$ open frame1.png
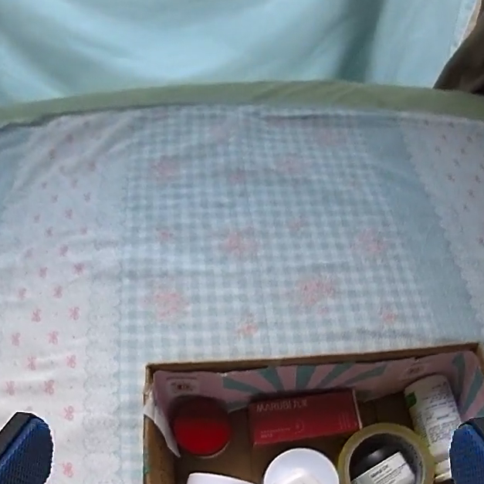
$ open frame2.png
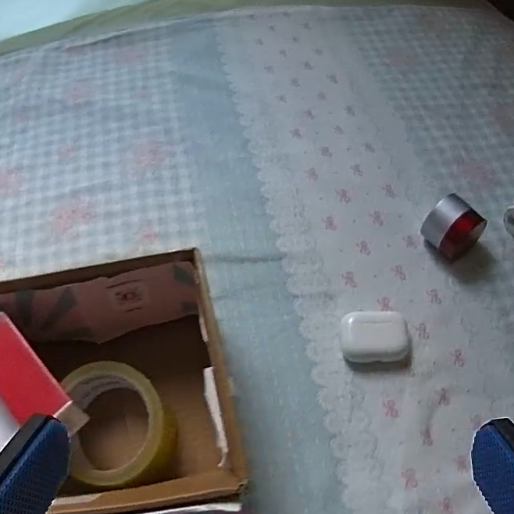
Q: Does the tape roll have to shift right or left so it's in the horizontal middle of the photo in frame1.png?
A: left
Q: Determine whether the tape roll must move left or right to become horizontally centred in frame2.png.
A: right
